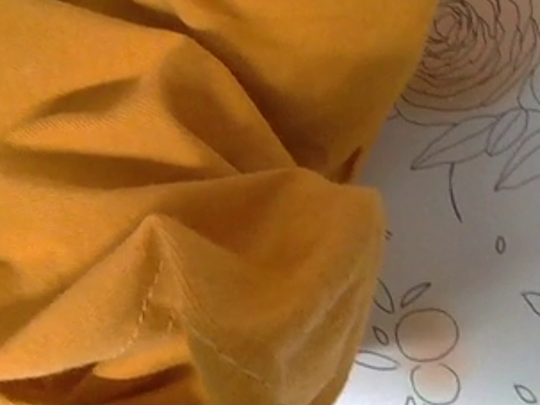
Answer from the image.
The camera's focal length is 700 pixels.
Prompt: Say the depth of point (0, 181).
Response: 0.122 m or so.

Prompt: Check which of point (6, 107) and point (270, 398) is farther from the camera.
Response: Point (6, 107) is more distant.

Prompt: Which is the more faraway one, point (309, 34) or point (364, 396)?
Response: I think point (364, 396).

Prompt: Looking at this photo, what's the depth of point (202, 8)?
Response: 0.130 m, roughly.

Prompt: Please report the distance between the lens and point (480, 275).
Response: Approximately 0.144 m.

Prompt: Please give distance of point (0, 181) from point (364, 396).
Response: Close to 0.087 m.

